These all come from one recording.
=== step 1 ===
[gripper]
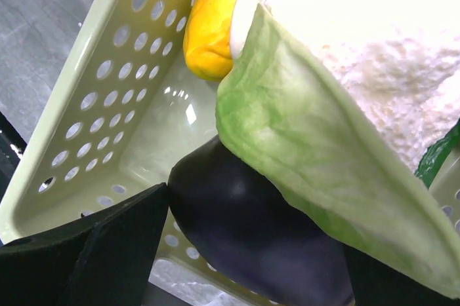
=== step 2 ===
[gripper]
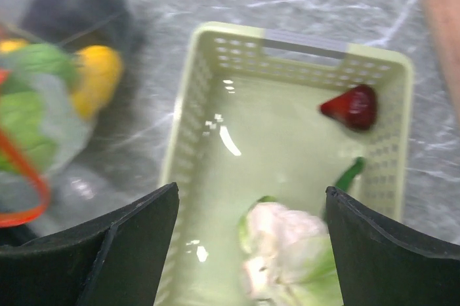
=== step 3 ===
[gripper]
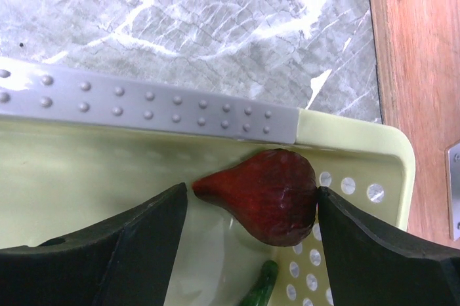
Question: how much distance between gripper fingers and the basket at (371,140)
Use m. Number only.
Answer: 0.070

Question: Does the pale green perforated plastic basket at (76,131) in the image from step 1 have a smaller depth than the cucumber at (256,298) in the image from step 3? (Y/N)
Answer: Y.

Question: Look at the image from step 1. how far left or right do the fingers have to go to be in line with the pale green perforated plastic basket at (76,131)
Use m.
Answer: 0.071 to the left

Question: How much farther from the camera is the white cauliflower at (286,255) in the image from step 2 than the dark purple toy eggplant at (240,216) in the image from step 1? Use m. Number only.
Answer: 0.110

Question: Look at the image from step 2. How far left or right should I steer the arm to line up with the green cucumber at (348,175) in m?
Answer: 0.103 to the right

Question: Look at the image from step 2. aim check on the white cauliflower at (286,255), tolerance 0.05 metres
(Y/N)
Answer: N.

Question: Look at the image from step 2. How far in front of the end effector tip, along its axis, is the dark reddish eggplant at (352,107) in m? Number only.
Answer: 0.150

